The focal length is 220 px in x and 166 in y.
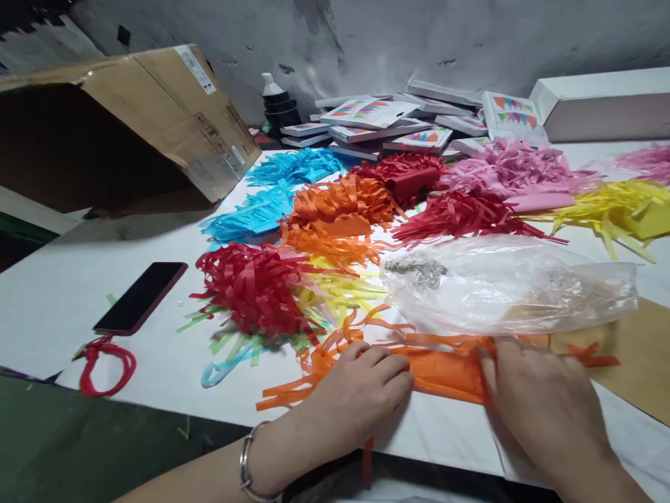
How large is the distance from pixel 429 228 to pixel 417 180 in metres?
0.14

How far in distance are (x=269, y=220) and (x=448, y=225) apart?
1.173 ft

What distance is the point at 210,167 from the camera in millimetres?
589

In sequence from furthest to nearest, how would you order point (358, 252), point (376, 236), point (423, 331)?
point (376, 236), point (358, 252), point (423, 331)

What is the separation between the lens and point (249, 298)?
0.30m

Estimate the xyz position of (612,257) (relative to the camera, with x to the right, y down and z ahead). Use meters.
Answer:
(0.439, 0.012, 0.291)

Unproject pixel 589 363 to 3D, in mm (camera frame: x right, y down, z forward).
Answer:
(294, 172, 219)

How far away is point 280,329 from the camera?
1.006ft

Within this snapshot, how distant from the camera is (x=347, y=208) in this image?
43.9cm

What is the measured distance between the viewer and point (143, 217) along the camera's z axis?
67.3 centimetres

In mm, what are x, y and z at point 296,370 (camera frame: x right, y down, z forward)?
(-49, 208, 303)

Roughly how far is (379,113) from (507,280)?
2.001 ft

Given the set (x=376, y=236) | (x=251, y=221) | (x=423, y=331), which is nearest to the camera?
(x=423, y=331)

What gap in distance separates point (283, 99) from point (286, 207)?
2.183 feet

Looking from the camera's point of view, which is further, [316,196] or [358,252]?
[316,196]

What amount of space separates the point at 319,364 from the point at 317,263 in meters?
0.18

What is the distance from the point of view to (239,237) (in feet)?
1.68

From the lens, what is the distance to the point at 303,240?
38.4 centimetres

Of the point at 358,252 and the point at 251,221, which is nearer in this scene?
the point at 358,252

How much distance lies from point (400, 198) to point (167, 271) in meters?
0.49

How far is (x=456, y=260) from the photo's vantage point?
34.2 centimetres

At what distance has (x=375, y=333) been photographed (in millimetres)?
306
